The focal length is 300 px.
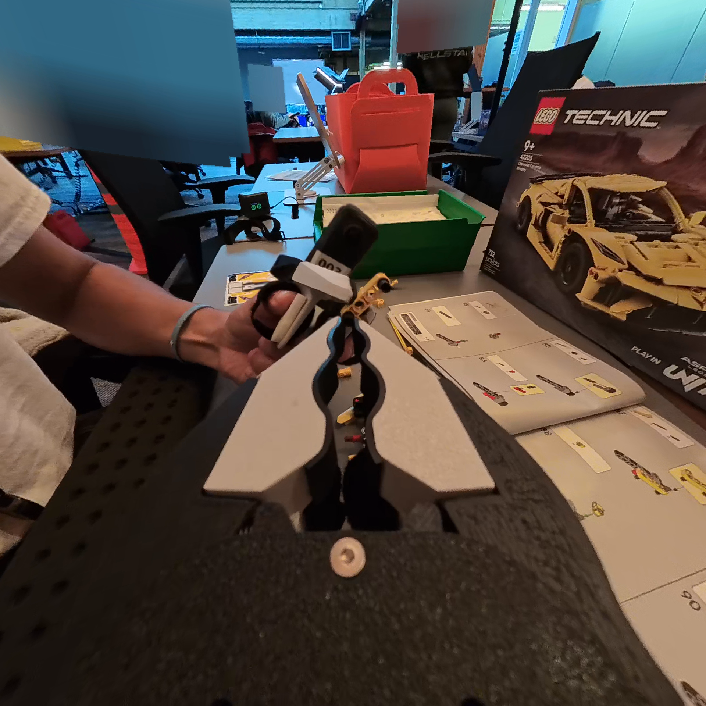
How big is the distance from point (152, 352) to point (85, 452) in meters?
0.120

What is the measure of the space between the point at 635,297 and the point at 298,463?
1.470 feet

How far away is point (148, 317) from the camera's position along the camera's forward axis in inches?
13.04

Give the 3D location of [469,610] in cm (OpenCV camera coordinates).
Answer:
(1.7, 3.8, 4.4)

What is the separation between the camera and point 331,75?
312.2 cm

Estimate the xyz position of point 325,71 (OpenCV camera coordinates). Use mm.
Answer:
(-289, -2968, 3124)

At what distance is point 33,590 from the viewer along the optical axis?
18.8cm

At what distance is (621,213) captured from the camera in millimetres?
343

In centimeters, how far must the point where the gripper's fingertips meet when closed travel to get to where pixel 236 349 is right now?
18.9

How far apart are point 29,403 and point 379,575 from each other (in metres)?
0.389

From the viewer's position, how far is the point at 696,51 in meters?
2.852

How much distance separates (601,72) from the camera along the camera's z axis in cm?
367.9

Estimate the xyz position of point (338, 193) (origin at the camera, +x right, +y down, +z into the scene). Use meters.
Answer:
(-0.054, -0.574, 1.066)

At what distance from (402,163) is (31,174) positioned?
4708mm

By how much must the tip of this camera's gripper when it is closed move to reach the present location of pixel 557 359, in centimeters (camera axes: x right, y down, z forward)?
(24.8, 2.3, 20.5)

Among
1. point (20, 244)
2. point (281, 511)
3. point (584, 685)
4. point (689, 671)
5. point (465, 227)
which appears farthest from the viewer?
point (465, 227)

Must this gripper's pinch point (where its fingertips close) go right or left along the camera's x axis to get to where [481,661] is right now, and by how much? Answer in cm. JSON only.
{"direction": "right", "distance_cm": 1.8}

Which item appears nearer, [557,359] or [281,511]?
[281,511]

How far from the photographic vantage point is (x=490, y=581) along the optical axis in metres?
0.047

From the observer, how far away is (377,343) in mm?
113

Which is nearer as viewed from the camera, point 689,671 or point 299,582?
point 299,582

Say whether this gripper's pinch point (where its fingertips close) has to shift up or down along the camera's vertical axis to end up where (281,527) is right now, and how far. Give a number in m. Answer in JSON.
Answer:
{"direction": "down", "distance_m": 0.048}

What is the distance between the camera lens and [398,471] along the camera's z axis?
2.65 inches

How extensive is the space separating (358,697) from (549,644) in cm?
2.7

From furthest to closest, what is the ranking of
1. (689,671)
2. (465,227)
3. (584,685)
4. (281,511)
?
(465,227) > (689,671) > (281,511) > (584,685)

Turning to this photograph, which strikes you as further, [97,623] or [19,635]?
[19,635]

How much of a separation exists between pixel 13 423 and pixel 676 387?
0.657m
